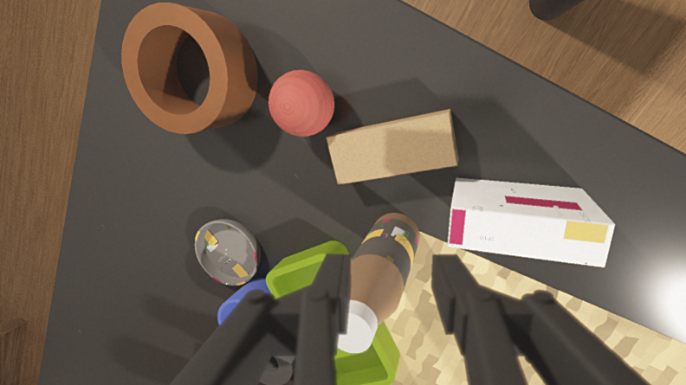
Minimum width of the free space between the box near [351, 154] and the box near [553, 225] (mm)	17 mm
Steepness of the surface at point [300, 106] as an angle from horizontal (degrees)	22°
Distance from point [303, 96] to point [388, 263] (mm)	148 mm
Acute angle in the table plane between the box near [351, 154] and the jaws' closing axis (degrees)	13°
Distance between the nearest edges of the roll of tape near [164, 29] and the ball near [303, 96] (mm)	33 mm
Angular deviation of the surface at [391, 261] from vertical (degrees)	0°
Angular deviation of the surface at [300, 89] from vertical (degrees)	54°
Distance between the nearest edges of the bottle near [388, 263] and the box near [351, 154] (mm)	43 mm
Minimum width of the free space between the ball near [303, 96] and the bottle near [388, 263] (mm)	100 mm
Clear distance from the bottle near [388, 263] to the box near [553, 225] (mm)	39 mm
